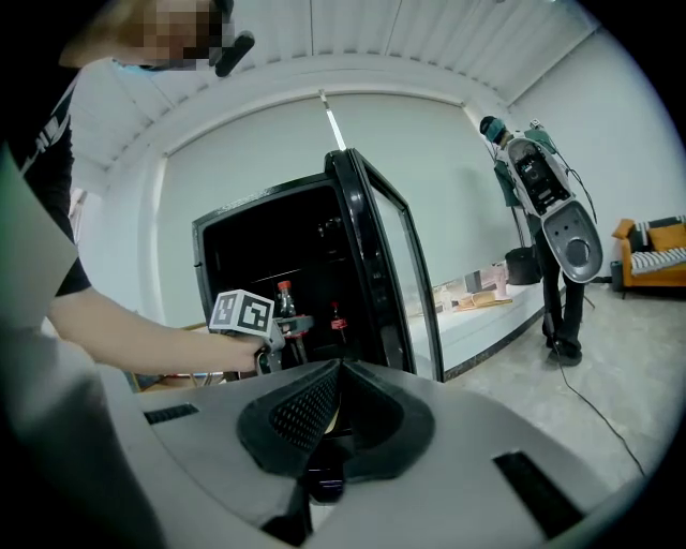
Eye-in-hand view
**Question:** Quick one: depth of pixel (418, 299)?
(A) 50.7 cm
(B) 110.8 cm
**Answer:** A

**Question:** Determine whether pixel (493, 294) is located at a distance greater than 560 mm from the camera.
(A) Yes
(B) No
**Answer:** A

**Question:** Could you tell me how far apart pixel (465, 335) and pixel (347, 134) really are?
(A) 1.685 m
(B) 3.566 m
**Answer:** A

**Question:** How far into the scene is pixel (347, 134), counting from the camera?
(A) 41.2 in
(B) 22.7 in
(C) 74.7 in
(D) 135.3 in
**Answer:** A

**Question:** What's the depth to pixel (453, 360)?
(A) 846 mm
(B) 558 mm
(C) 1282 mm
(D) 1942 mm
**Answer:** A

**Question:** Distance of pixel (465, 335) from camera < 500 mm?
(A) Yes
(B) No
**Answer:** B

